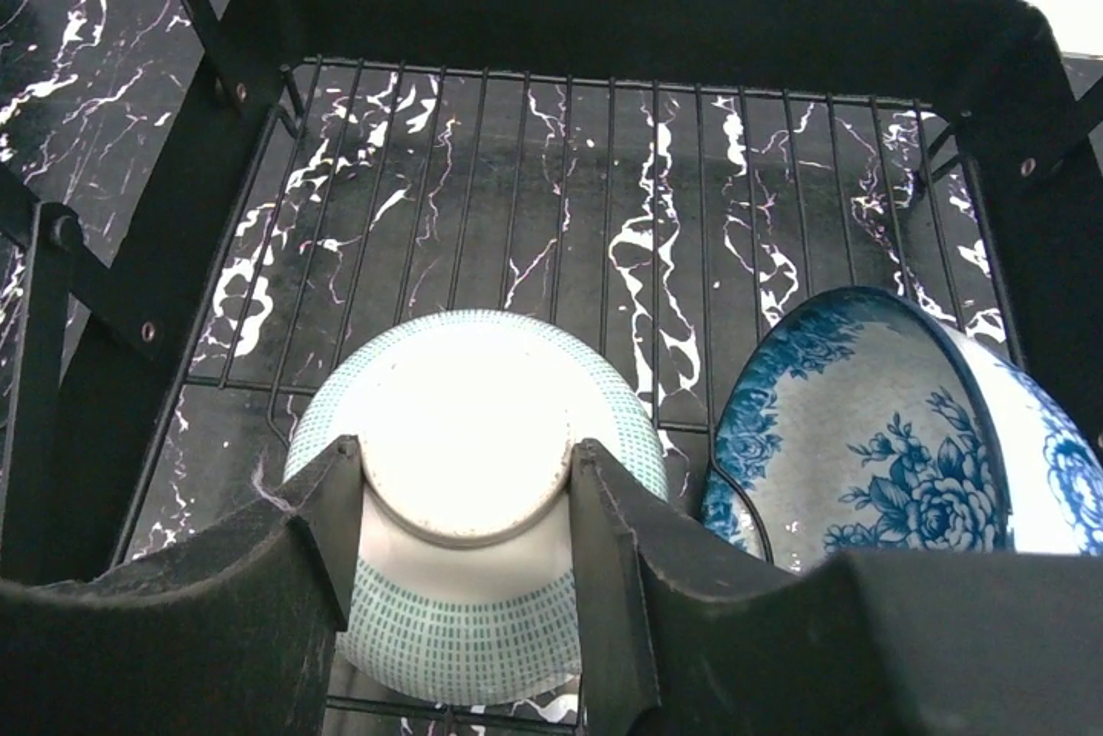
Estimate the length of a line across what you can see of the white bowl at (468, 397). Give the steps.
Physical size ~ 9.4 cm
Edges: (375, 678), (547, 326)
Size in the image = sqrt((547 - 375)**2 + (678 - 326)**2) = 392 px
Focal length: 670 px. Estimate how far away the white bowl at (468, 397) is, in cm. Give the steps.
Distance = focal length * physical size / size in the image = 670 * 9.4 / 392 = 16.1 cm
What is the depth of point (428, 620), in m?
0.148
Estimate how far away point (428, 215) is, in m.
0.275
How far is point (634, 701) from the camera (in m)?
0.073
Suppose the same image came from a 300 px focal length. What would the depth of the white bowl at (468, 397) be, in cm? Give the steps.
Distance = focal length * physical size / size in the image = 300 * 9.4 / 392 = 7.2 cm
